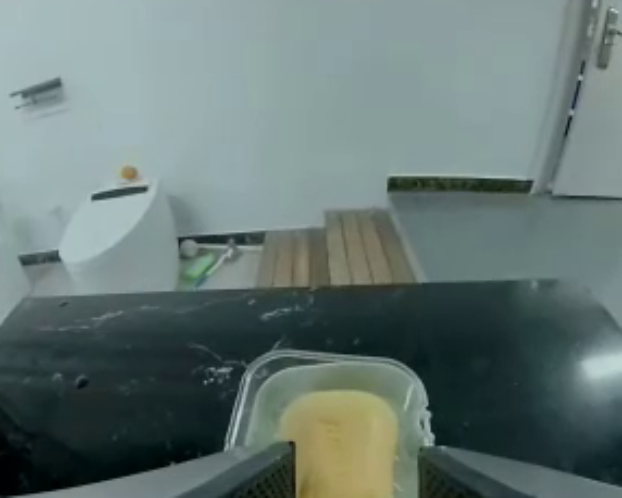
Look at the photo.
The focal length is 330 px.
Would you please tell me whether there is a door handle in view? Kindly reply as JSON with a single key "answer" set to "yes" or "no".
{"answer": "yes"}
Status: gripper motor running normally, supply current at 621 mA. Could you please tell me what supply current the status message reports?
The reported supply current is 621 mA.
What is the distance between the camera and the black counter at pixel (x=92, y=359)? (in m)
0.20
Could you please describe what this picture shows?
A gripper is positioned over a clear plastic container holding a yellow block on a dark, glossy counter, with a white fixture, wooden steps, a pale wall and a door in the background.
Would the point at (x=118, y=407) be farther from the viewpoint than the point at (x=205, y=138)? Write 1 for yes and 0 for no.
0
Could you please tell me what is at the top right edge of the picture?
It is a white door with a metal handle.
